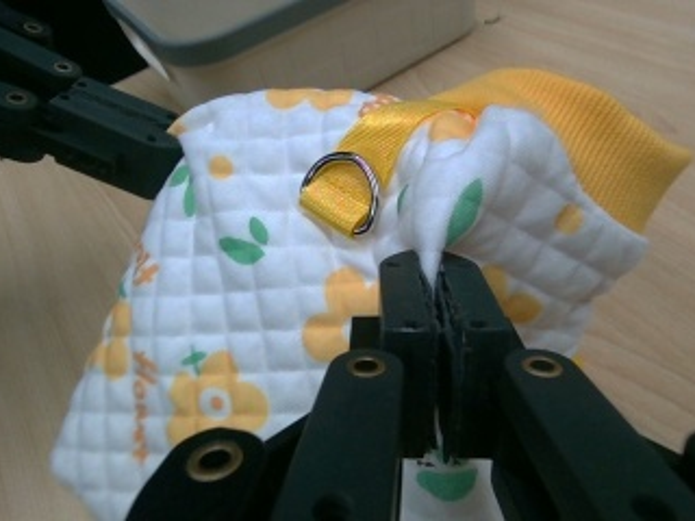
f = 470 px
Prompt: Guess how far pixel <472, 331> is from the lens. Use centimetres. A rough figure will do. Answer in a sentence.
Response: The range from the camera to pixel <472, 331> is 7 centimetres.

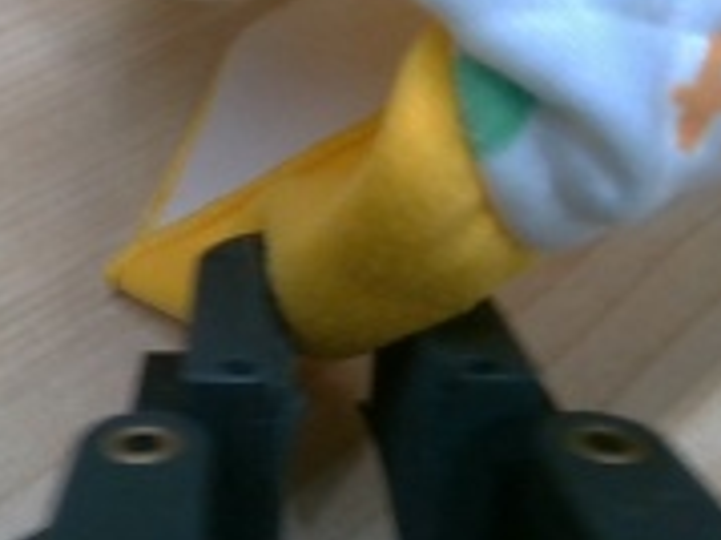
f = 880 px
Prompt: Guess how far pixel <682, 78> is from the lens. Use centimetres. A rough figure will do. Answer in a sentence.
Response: The range from the camera to pixel <682, 78> is 7 centimetres.

